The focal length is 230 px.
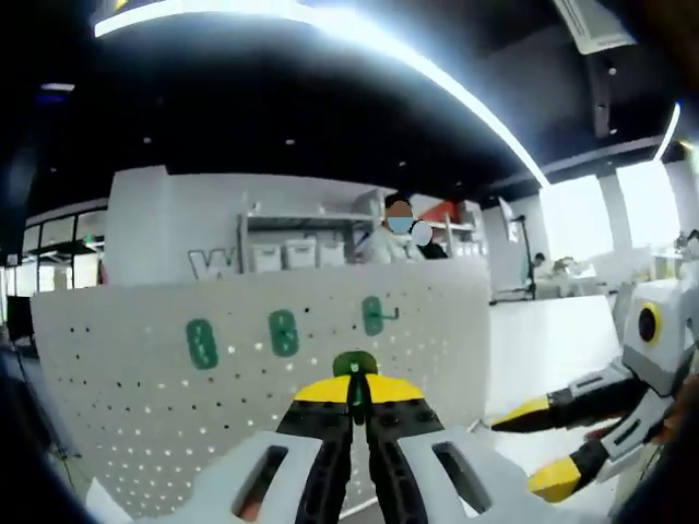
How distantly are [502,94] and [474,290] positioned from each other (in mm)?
2755

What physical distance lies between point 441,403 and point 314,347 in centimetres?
25.0

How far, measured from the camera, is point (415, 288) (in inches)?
11.68

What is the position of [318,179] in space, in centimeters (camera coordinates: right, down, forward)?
(-47.7, -117.3, 292.3)

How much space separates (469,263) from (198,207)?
2.715 metres

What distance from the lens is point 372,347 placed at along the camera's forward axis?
0.826 feet

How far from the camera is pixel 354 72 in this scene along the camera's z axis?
1.499 metres

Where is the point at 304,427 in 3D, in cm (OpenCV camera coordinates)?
(-1.6, 5.1, 6.1)

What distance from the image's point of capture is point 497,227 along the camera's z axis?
4400 mm

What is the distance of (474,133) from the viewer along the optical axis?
7.911ft

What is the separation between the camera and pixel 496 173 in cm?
338.2

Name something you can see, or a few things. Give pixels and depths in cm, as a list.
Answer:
- hook [375,316]: 25.8 cm
- white pegboard [251,360]: 18.2 cm

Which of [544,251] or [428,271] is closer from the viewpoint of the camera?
[428,271]

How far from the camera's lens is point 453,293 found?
34.4 cm

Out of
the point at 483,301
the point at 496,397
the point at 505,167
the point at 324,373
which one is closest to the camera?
the point at 324,373

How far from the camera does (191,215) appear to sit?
82.10 inches

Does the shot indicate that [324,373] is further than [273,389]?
Yes

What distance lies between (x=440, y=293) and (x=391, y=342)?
11.4 cm
